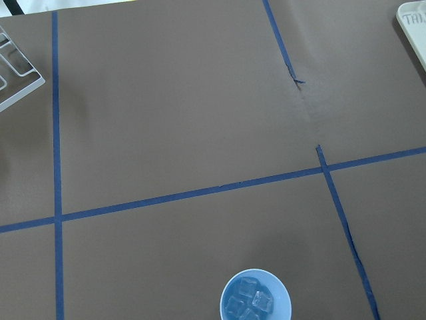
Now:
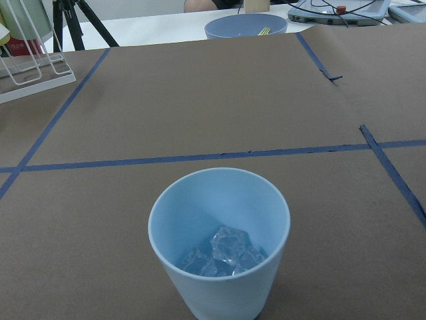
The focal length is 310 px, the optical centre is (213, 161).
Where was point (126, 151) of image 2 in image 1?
[142, 189]
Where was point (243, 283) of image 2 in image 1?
out of view
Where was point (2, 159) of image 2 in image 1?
[35, 207]
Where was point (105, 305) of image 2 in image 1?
out of view
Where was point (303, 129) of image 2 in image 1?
[276, 154]
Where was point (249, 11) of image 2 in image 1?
out of view
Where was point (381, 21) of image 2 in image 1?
out of view
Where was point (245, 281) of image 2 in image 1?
out of view
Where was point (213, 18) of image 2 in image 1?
out of view
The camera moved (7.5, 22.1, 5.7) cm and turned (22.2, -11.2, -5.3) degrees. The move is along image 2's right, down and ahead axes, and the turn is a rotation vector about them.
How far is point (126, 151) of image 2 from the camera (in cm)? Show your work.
Same point in image 1: (142, 189)
Lens distortion: small
Without the rotation = (142, 189) rotated by (-22.2, 11.2, 5.3) degrees = (192, 314)
Shift in y = 314 - 151 = 163 px
Pixels from centre = 314 - 161 = 153 px
Depth = (focal length × move down - pixels from centre × move ahead) / shift = (310 × 22.1 - 153 × 5.7) / 163 = (6851 - 872.1) / 163 = 5978.9 / 163 = 36.7 cm
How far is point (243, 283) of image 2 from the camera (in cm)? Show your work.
Same point in image 1: out of view, so can't triangulate
Depth ≈ 14.8 cm
